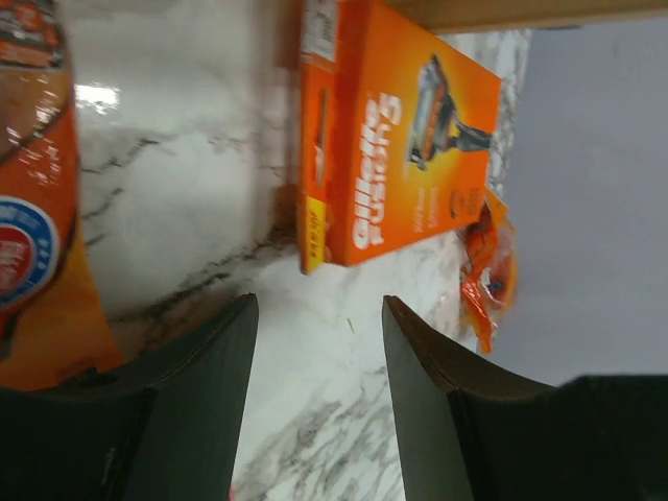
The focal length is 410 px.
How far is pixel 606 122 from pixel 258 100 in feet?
1.369

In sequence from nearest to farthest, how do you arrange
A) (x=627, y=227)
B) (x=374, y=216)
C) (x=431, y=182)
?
(x=374, y=216), (x=431, y=182), (x=627, y=227)

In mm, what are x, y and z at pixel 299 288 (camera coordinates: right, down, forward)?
(-17, 15, 184)

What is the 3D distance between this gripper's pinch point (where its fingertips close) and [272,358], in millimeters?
46

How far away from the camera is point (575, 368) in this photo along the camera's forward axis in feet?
1.595

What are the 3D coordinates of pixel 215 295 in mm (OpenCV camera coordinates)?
(-43, 14, 145)

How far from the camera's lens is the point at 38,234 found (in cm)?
7.6

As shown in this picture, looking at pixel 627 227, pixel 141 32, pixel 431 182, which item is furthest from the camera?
pixel 627 227

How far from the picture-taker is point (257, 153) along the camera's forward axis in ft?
0.480

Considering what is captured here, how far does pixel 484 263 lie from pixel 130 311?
30.9 cm

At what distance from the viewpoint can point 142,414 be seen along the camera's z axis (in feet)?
0.200

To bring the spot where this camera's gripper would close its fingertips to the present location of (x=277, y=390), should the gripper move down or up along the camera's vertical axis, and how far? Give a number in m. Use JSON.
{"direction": "down", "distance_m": 0.043}

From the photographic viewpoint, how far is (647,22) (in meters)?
0.384

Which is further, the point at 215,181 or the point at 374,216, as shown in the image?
the point at 374,216

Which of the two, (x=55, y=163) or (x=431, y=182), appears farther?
(x=431, y=182)

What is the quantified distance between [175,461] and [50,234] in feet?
0.162

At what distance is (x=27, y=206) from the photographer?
72 mm

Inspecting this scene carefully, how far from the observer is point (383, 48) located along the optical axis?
154 millimetres

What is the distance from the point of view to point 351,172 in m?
0.155

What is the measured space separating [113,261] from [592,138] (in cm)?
47.0

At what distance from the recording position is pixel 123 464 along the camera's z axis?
5.9 centimetres

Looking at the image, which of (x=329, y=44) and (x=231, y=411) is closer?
(x=231, y=411)

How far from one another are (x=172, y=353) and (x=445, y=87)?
0.182m

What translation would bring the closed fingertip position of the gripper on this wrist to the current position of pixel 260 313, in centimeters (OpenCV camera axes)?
(-2.5, 0.5, 1.8)

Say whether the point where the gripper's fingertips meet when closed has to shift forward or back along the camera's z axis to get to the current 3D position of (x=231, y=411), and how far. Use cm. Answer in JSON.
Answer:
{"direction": "back", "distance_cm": 3.9}

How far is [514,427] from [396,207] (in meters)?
0.152

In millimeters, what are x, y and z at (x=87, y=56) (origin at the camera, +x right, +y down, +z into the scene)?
(-59, -47, 96)
